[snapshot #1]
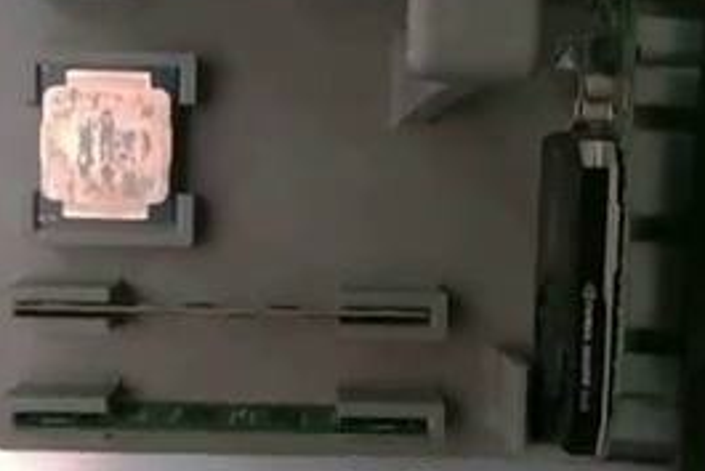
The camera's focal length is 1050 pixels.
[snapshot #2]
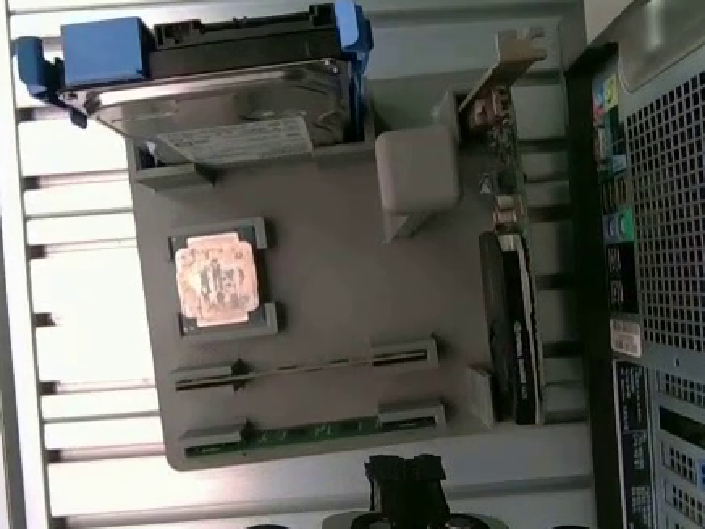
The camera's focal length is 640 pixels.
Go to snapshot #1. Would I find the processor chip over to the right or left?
left
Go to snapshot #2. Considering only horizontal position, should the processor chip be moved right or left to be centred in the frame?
right
